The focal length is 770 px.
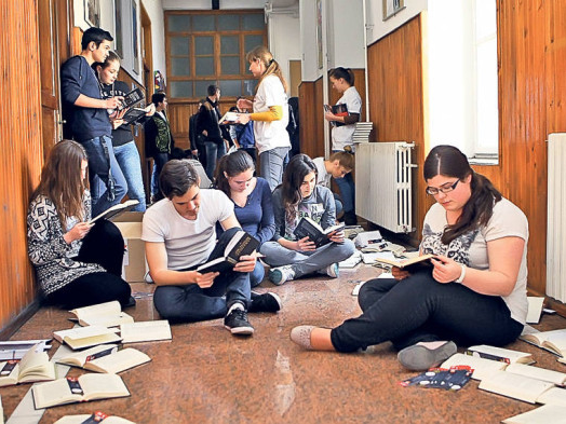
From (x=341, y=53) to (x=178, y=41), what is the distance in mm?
7504

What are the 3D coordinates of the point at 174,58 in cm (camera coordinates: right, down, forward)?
(-215, -304, 1525)

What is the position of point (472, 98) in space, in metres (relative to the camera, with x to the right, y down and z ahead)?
(1.33, -0.79, 5.35)

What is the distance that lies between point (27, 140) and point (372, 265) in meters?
2.38

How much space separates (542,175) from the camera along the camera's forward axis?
3587 mm

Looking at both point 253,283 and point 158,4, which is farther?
point 158,4

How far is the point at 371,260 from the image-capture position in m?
5.36

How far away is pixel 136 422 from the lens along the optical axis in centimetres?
231

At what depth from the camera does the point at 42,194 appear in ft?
13.2

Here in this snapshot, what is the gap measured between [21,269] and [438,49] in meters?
3.22

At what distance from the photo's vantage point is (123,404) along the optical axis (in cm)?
248

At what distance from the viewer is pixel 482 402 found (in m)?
2.35

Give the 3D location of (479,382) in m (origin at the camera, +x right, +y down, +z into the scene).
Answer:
(0.65, 0.57, 2.55)

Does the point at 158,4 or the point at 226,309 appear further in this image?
the point at 158,4

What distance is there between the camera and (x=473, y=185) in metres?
2.89

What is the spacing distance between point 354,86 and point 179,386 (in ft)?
19.1

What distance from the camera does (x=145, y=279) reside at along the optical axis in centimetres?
488

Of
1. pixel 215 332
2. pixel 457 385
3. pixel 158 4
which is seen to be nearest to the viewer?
pixel 457 385

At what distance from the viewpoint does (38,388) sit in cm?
256

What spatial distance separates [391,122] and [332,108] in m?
0.98

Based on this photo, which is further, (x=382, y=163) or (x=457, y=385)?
(x=382, y=163)

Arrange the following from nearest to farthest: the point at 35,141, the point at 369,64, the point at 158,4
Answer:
1. the point at 35,141
2. the point at 369,64
3. the point at 158,4

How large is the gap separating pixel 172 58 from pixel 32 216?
1173 centimetres
